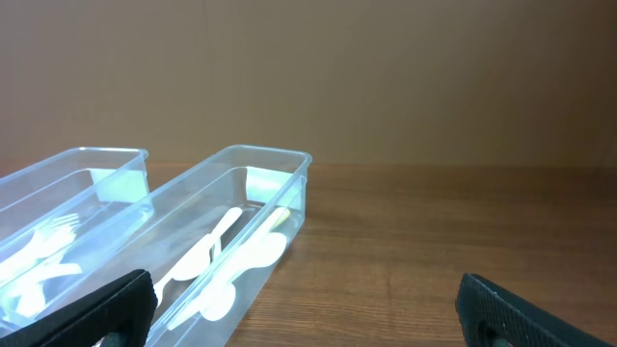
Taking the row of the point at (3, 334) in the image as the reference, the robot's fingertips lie above it.
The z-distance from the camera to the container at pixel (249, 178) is 0.466m.
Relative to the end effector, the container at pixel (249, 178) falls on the left.
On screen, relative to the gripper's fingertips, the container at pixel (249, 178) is higher.
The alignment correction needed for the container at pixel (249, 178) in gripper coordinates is 0.086m to the left and 0.131m down.
